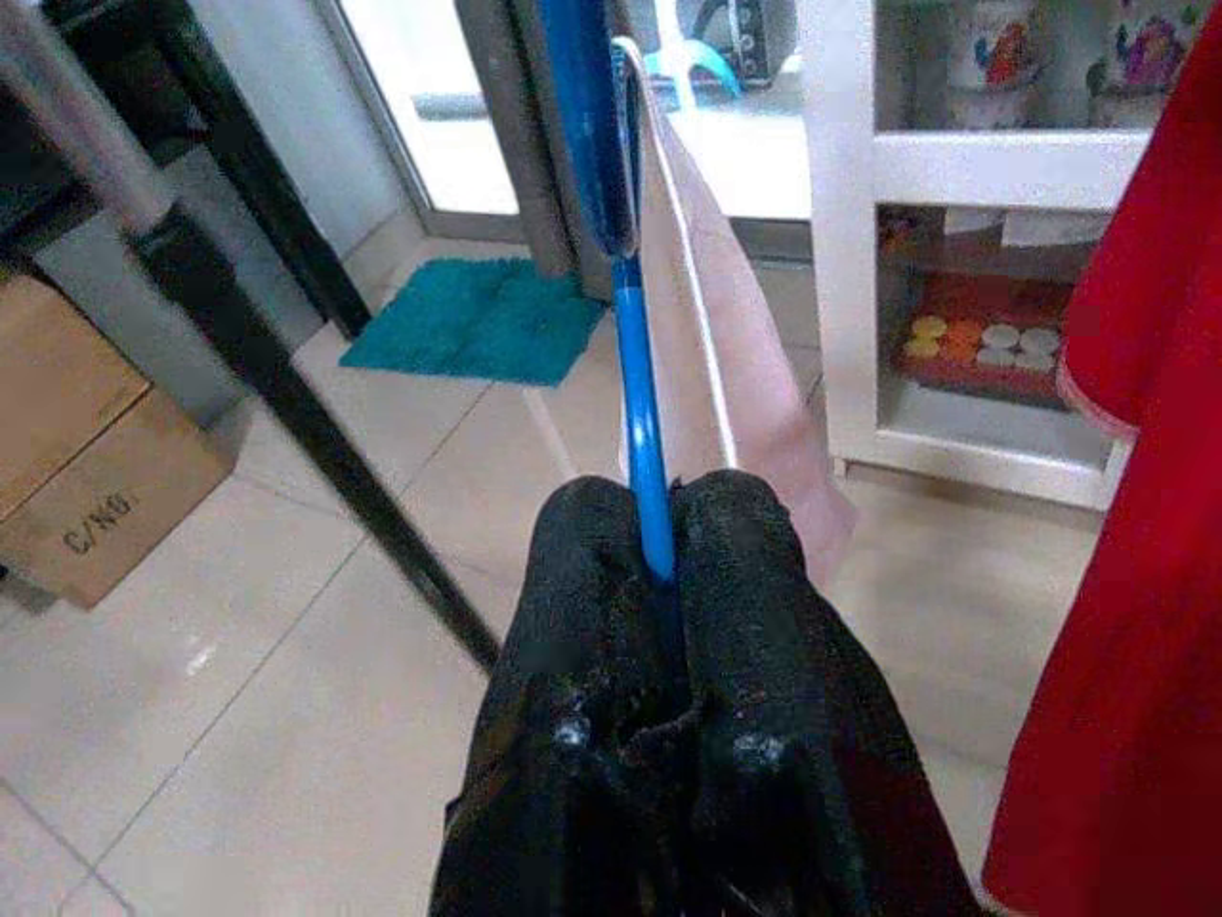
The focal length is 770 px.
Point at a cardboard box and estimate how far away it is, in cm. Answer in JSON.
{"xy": [86, 526], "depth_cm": 123.9}
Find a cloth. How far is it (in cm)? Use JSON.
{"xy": [766, 788], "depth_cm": 5.8}
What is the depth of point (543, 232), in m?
1.24
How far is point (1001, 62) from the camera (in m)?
0.64
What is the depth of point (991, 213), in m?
0.71
